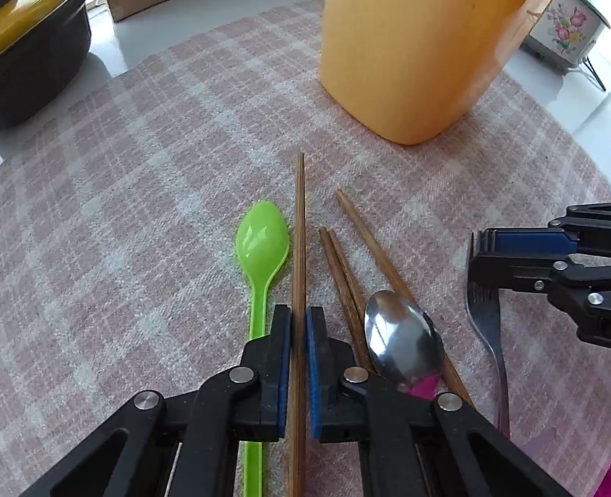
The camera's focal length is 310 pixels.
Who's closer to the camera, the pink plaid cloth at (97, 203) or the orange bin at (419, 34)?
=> The orange bin.
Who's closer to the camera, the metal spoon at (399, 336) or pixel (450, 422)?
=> Pixel (450, 422).
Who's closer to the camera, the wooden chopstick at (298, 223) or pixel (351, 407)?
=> Pixel (351, 407).
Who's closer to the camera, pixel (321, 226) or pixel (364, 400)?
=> Pixel (364, 400).
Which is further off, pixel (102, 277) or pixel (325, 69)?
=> Pixel (325, 69).
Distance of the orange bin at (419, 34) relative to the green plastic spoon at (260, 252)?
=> 12.3cm.
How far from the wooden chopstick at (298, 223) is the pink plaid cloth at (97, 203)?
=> 11.4cm.
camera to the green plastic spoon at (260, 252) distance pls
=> 13.6cm.
